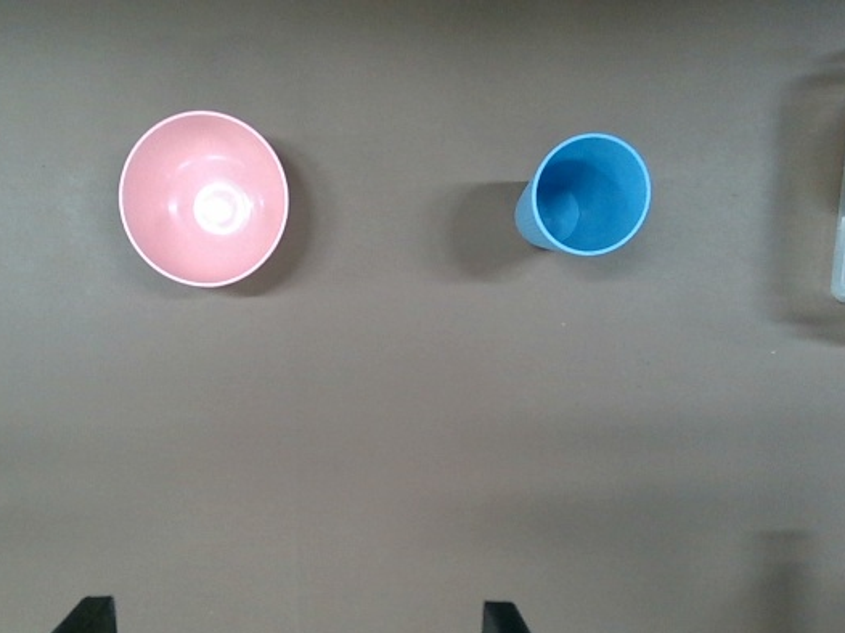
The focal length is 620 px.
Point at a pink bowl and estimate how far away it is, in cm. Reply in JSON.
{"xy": [204, 188], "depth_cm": 53.2}
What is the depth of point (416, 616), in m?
0.591
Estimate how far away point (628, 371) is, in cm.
55.3
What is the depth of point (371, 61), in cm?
52.5
